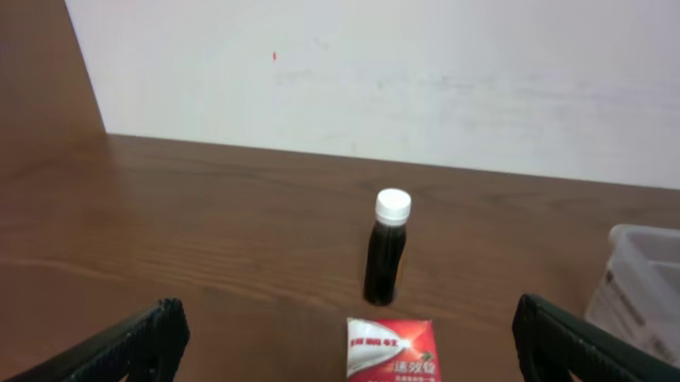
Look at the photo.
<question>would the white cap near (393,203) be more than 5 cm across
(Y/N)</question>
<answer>N.</answer>
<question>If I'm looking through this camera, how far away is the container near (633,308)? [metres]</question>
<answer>The depth is 0.264 m.</answer>
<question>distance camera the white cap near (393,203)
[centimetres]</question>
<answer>The depth is 29.4 cm.</answer>
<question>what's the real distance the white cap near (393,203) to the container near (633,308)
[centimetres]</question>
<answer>Around 20.1 cm.</answer>
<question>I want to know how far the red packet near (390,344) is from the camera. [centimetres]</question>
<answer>It's roughly 26.1 cm from the lens.</answer>
